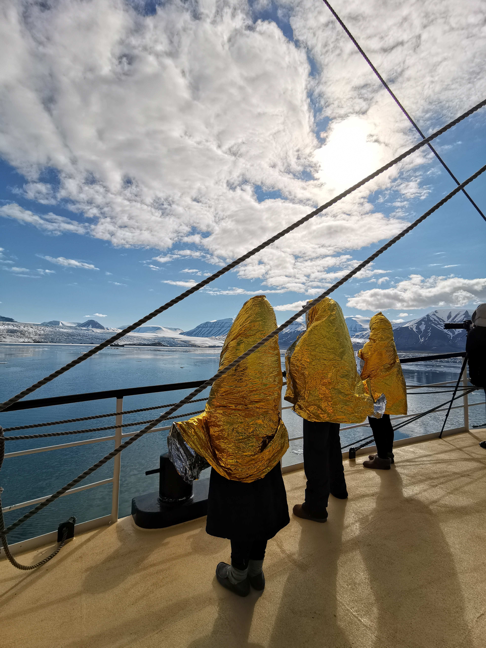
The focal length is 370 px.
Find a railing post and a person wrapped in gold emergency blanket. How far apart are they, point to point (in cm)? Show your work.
Railing post: at (117, 461), depth ~ 264.2 cm
Person wrapped in gold emergency blanket: at (243, 448), depth ~ 186.9 cm
Offset in the image plane ~ 96.2 cm
Depth offset = 264.2 - 186.9 = 77.3 cm
Distance = sqrt(offset in the image plane**2 + depth offset**2) = sqrt(96.2**2 + 77.3**2) = 123.4 cm
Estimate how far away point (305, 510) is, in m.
2.740
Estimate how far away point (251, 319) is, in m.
1.971
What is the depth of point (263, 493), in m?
1.987
